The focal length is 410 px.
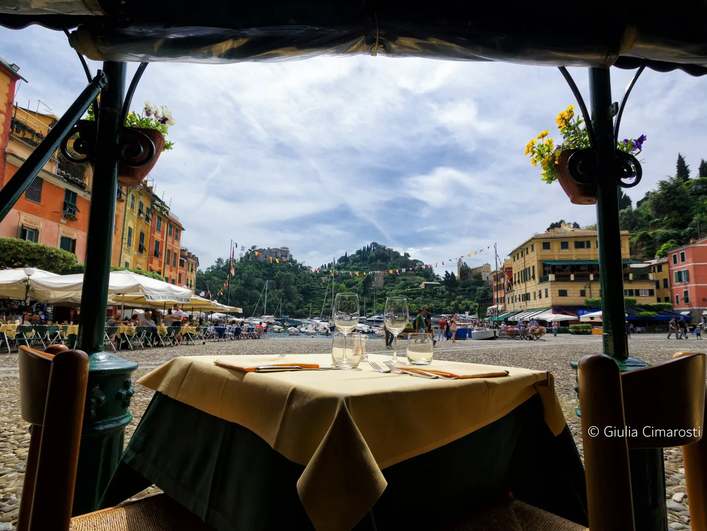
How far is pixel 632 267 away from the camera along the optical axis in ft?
165

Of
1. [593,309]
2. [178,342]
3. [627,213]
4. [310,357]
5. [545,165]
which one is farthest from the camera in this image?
[627,213]

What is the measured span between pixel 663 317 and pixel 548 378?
49883mm

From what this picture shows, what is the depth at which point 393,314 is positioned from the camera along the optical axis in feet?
6.07

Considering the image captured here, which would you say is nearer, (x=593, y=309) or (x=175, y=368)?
(x=175, y=368)

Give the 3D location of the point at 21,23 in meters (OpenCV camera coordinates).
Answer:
(-1.81, -1.32, 2.35)

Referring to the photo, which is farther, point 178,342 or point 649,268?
point 649,268

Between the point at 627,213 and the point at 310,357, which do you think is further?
the point at 627,213

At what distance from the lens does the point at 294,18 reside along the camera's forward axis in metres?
1.56

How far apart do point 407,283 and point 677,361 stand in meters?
45.0

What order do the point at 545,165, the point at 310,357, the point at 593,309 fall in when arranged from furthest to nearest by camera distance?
the point at 593,309
the point at 545,165
the point at 310,357

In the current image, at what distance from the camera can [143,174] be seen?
94.1 inches

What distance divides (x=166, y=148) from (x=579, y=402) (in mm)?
2603

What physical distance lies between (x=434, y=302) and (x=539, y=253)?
558 inches

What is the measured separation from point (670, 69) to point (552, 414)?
2.27 meters

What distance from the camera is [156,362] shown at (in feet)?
30.5

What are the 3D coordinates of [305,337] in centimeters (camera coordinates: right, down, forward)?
(-415, 624, 3621)

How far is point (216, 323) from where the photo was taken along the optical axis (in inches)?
1383

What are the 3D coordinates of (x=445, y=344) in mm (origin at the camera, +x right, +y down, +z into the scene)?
(4415, 3809, 19730)

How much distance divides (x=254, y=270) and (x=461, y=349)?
59.2 m

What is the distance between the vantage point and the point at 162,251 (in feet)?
116

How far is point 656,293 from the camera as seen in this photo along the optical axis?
1963 inches

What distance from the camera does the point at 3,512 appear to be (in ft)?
7.68
